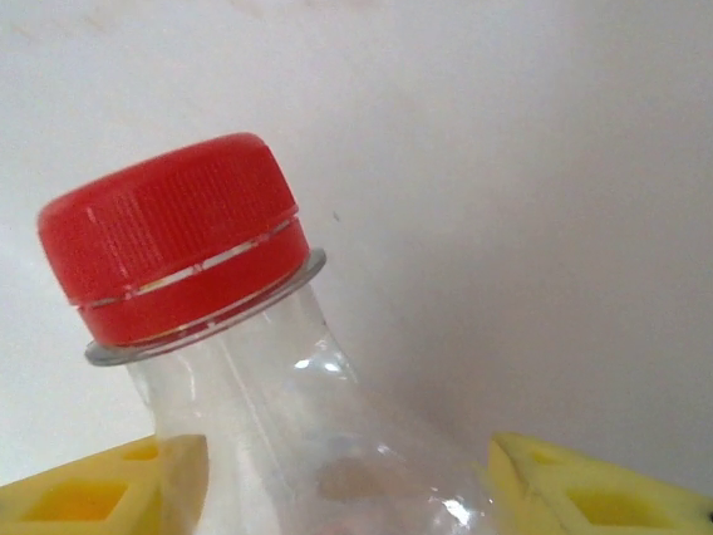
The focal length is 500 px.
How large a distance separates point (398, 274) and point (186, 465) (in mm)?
77

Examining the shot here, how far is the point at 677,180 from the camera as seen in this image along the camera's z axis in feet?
0.416

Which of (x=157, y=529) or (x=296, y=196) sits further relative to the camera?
(x=296, y=196)

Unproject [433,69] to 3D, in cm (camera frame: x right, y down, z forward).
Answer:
(1.9, -4.8, 12.1)

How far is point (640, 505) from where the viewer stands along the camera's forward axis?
7.0cm

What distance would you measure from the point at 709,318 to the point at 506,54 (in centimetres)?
8.9

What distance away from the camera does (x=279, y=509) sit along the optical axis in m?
0.071

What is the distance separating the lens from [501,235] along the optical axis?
131mm

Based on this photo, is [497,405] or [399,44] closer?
[399,44]

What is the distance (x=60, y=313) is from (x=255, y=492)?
98 mm

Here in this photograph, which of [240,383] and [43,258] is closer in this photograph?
[240,383]

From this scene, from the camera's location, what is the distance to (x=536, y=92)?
122 millimetres

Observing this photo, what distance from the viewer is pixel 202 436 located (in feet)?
0.231

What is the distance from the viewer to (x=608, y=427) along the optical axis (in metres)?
0.143

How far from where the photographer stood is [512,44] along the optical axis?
120 millimetres

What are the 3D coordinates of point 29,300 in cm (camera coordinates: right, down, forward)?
(-9.3, 0.9, 13.6)

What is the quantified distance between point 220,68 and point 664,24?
0.349 feet

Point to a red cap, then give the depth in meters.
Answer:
(175, 236), 0.059 meters

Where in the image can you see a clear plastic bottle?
(319,443)
